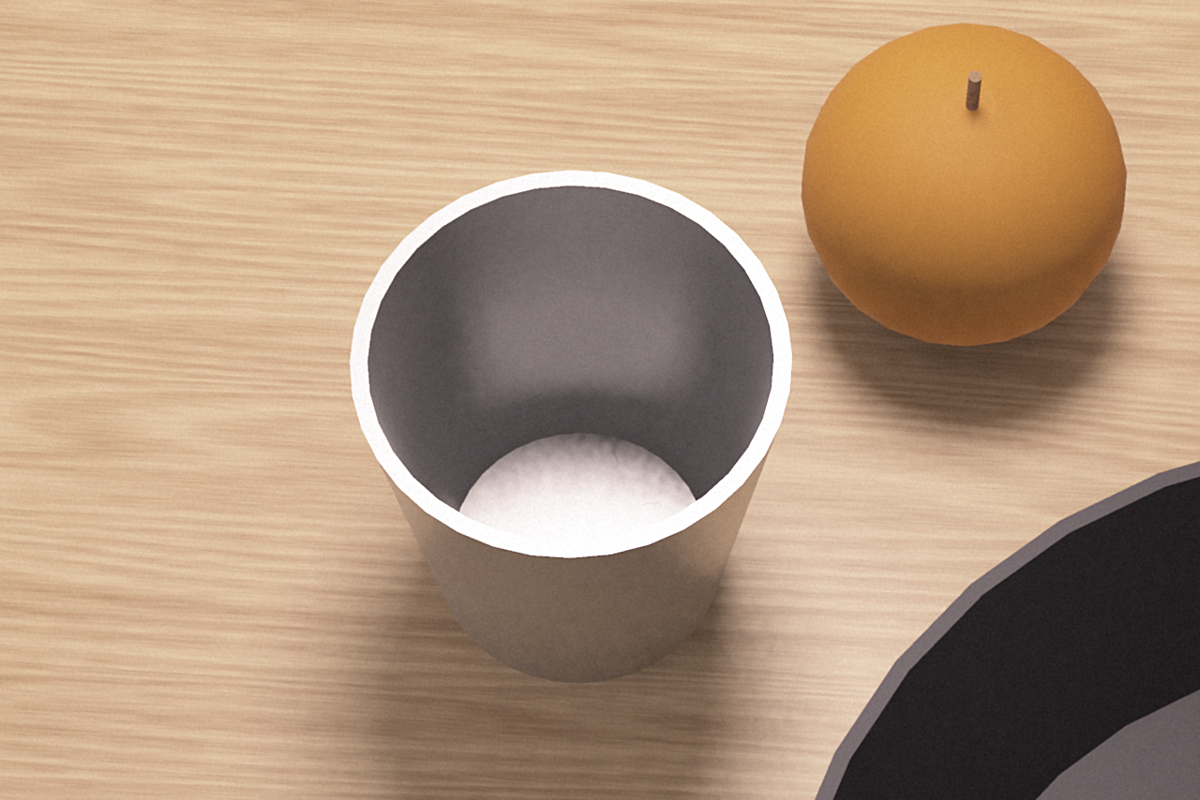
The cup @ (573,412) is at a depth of 84.3 centimeters.
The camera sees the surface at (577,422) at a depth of 84.6 centimeters.
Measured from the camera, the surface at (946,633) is 78.2 centimeters away.
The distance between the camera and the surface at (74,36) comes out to 89.9 centimeters.
